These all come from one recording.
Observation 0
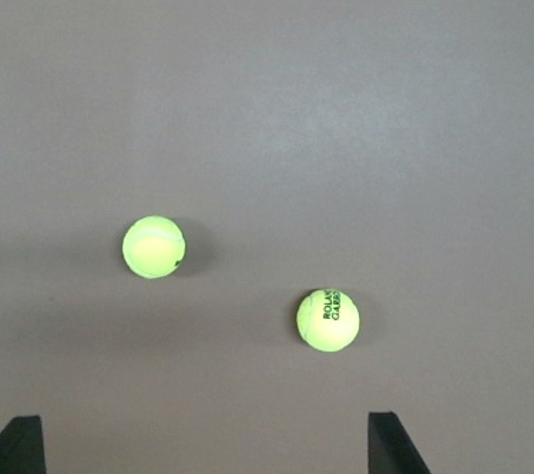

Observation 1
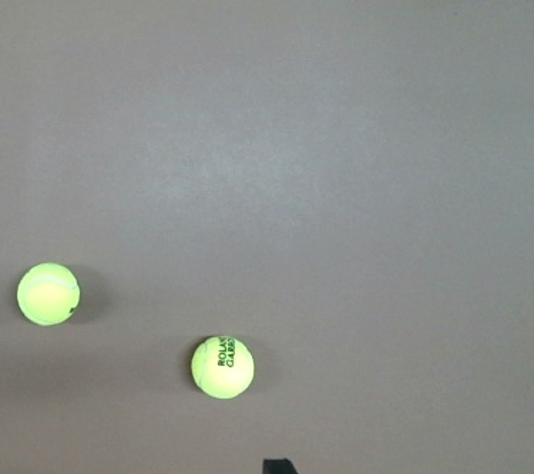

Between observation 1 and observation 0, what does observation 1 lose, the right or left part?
Left
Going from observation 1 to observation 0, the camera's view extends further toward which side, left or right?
Left
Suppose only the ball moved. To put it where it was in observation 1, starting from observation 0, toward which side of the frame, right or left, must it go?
Left
